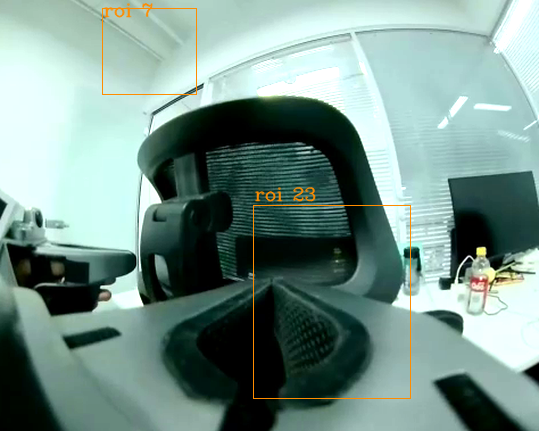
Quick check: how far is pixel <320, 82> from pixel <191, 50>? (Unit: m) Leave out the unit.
1.807

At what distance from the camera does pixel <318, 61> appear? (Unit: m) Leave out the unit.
0.927

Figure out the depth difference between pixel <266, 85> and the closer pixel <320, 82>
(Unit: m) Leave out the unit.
0.152

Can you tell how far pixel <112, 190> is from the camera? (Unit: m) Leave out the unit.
1.407

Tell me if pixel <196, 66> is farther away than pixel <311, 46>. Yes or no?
yes

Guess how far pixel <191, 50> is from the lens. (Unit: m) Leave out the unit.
1.440

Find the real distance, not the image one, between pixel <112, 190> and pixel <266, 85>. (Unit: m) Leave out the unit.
1.827

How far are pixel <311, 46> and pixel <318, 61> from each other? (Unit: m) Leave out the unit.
0.174

